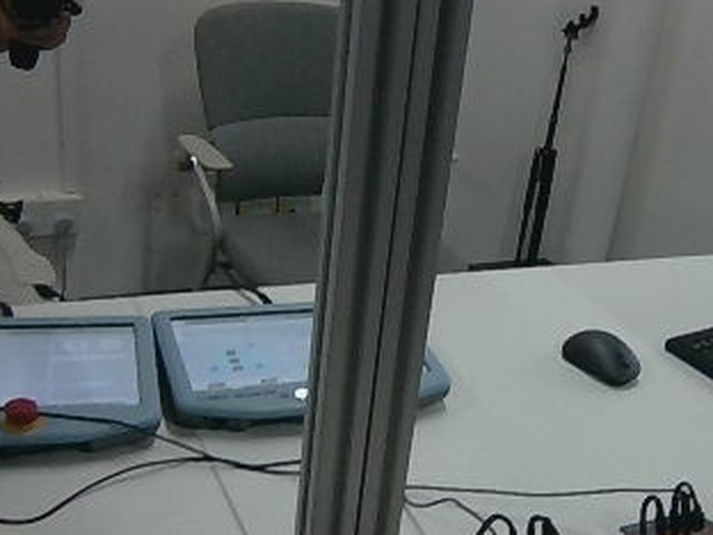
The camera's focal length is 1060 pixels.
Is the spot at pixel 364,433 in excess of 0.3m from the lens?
yes
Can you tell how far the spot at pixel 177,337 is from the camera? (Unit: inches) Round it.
42in
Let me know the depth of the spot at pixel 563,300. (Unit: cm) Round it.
128cm
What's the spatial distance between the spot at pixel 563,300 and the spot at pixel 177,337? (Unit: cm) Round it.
48cm
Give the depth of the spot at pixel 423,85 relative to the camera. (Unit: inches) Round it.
21in
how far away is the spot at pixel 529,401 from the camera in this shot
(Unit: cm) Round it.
108cm
